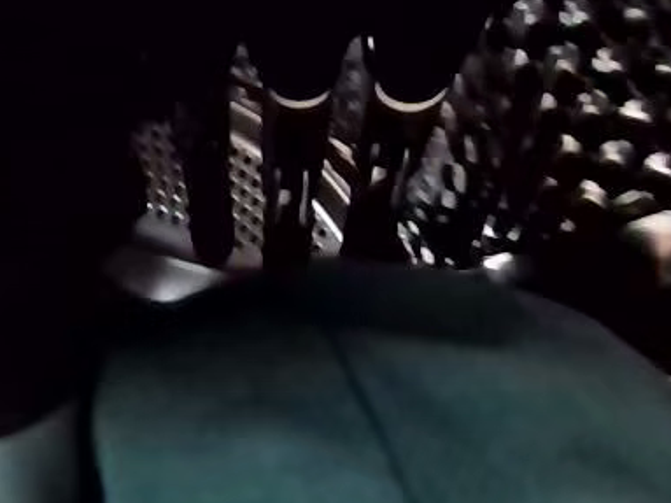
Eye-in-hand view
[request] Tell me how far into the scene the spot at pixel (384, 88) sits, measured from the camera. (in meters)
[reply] 0.126 m.
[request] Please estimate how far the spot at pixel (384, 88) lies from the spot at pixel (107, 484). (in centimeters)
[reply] 9.6 cm.
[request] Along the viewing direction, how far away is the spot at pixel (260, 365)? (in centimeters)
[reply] 9.0 cm.
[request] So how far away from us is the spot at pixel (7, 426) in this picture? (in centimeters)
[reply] 7.4 cm.
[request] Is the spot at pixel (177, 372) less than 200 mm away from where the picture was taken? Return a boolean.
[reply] True
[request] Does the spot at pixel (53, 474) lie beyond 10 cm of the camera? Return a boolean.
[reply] False
